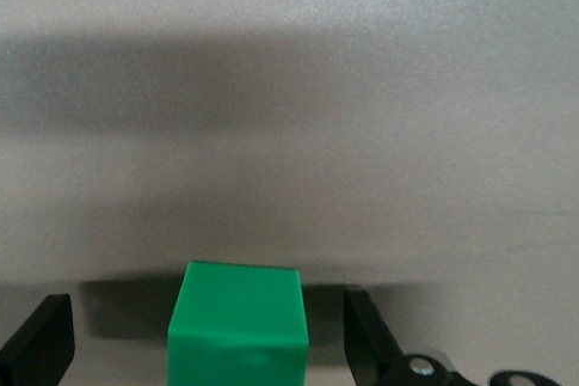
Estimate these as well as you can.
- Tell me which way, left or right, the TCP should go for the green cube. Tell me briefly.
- I'm going with right.
